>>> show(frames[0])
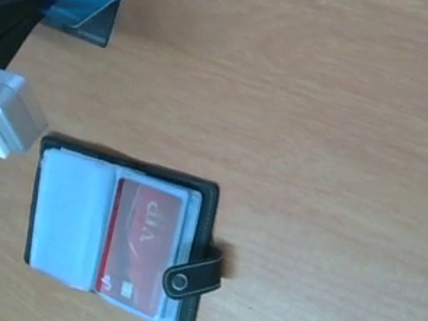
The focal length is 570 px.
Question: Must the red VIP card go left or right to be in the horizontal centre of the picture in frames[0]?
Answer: right

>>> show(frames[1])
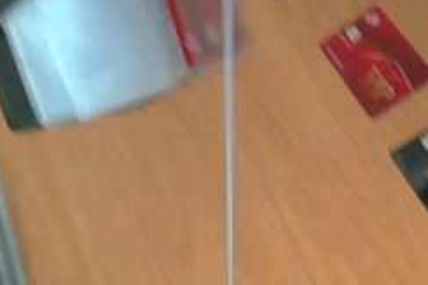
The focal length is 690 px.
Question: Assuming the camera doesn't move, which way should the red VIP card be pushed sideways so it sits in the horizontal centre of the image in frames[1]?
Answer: left

